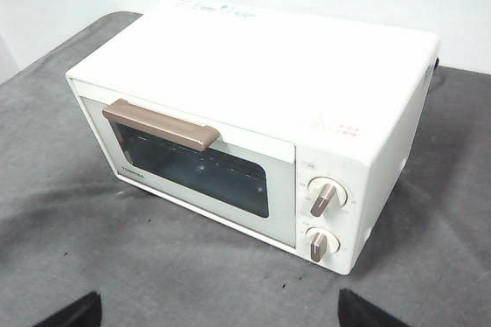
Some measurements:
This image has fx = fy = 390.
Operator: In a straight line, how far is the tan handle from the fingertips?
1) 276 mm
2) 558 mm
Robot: 1)
